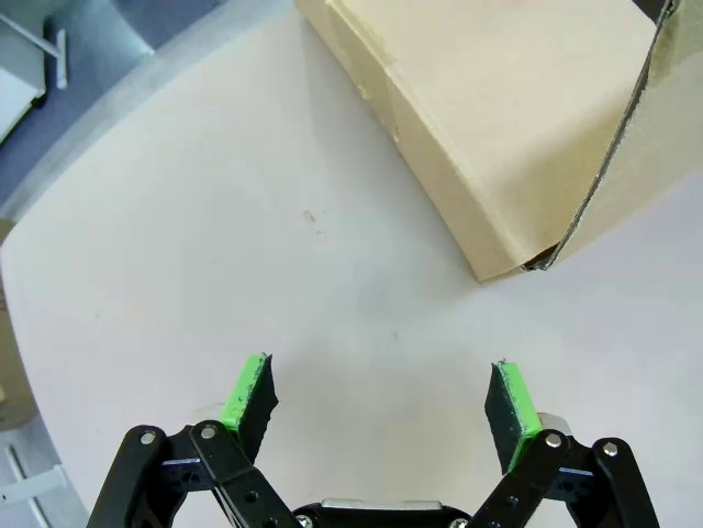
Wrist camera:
Checking: how far is the box at pixel (494, 122) from point (211, 333)?
A: 14.6 in
B: 8.4 in
B
Please report the distance between the lens and point (120, 248).
A: 10.9 in
B: 7.0 in
C: 2.9 in
D: 4.5 in
A
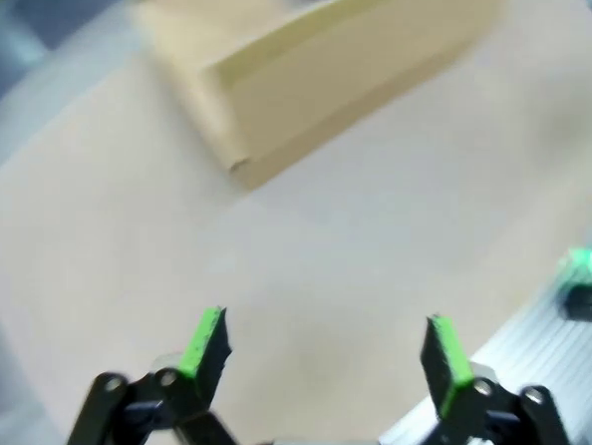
Checking: how far is point (518, 42) from the box at pixel (309, 62)?
A: 18.8 in
B: 10.9 in
C: 6.3 in
A
Please report the distance between the lens and point (103, 83).
A: 34.6 in
B: 8.3 in
C: 17.0 in
C
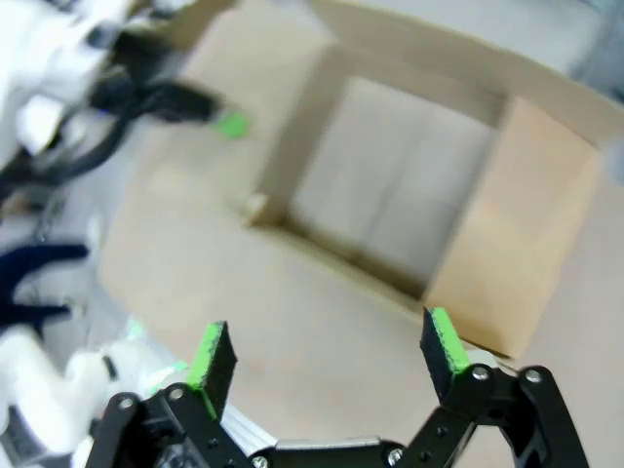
Checking: how far is point (451, 18) from the box at pixel (400, 186)?
A: 24.9 in
B: 11.9 in
C: 17.2 in
B
Please report the distance between the lens and the box at pixel (400, 186).
A: 27.5 in
B: 18.1 in
B
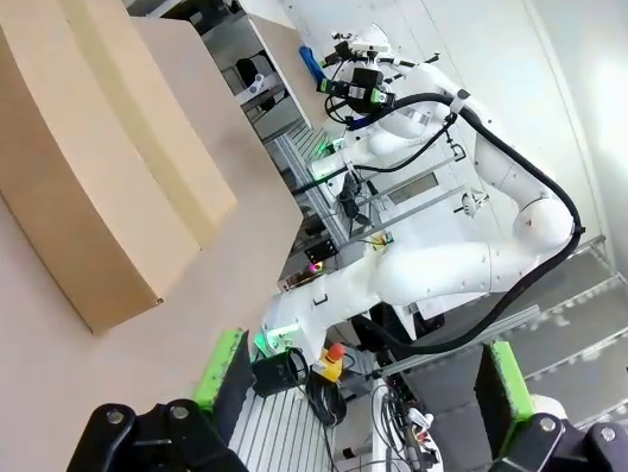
Checking: how far is the box at pixel (86, 161) from point (602, 44)?
A: 209.7 in
B: 113.8 in
B
Please report the distance between the lens and the box at pixel (86, 161).
A: 7.4 in
B: 4.0 in
C: 13.5 in
D: 24.7 in
C
